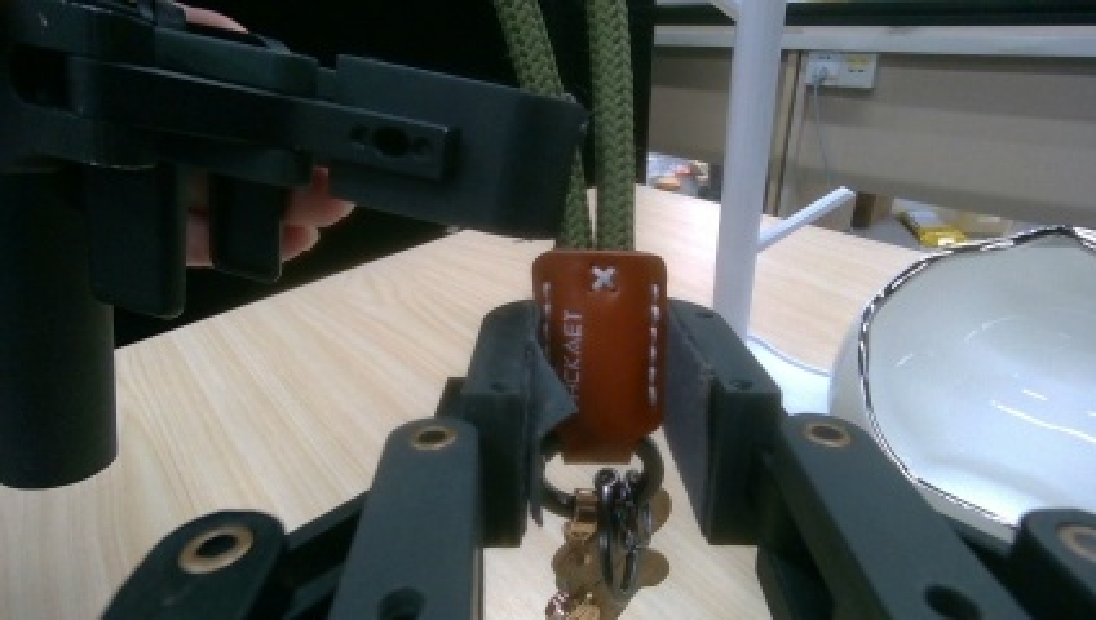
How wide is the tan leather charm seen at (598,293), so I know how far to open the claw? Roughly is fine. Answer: roughly 17 millimetres
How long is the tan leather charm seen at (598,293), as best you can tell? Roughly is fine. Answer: Roughly 32 millimetres.
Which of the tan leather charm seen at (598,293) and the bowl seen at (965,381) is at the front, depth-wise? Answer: The tan leather charm is the nearer one.
